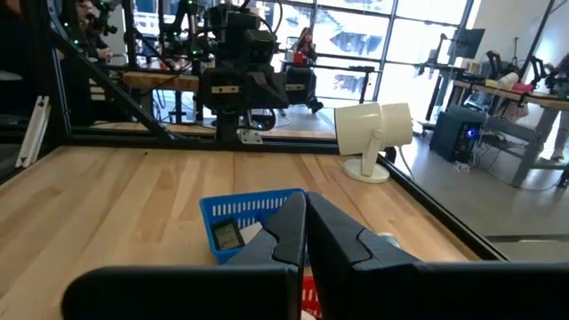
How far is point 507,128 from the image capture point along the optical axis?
3.017m

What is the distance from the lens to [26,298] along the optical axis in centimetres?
28.6

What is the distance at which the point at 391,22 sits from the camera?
4.041 m

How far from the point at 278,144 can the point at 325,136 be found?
6.84 inches

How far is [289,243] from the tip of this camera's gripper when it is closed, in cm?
4.3

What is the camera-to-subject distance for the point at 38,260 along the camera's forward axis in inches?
13.03

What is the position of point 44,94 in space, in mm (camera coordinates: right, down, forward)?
(-483, -126, 579)

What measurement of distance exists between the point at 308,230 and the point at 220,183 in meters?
0.473

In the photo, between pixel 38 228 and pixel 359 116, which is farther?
pixel 359 116

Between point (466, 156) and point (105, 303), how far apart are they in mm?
3799

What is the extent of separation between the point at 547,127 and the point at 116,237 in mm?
3608

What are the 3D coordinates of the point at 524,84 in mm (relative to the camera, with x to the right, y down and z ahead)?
(2511, -761, 2979)

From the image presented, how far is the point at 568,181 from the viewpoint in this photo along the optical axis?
290.4 centimetres

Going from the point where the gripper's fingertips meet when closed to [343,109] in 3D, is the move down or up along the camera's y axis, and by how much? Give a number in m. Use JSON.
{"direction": "up", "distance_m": 0.118}

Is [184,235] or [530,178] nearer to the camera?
[184,235]

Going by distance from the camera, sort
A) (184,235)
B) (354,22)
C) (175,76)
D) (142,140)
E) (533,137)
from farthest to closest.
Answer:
(354,22)
(533,137)
(175,76)
(142,140)
(184,235)

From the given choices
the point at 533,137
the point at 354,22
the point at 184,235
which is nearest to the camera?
the point at 184,235

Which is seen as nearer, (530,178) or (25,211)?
(25,211)

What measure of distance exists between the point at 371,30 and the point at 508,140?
224.4cm

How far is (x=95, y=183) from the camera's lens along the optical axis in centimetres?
49.8

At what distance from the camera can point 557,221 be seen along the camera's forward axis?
2.283m

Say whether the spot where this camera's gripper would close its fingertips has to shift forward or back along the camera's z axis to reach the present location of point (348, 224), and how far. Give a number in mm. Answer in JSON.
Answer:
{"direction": "back", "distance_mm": 32}

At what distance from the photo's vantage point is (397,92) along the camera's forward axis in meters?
4.310

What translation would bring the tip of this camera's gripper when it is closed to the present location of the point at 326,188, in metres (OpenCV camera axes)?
(0.077, 0.043, 0.468)

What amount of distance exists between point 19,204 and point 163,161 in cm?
24.0

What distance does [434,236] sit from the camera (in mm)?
462

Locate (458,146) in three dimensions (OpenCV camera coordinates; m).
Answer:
(1.935, -0.121, 3.171)
